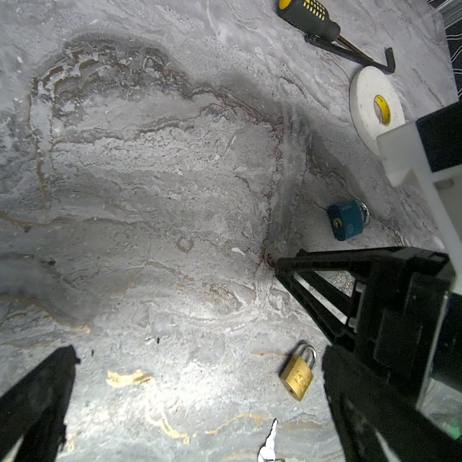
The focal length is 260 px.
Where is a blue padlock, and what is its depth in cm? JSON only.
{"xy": [349, 214], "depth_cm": 28.0}
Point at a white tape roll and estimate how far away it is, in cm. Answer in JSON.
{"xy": [377, 116], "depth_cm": 36.6}
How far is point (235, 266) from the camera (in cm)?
21.9
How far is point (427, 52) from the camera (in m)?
0.497
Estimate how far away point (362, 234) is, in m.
0.311
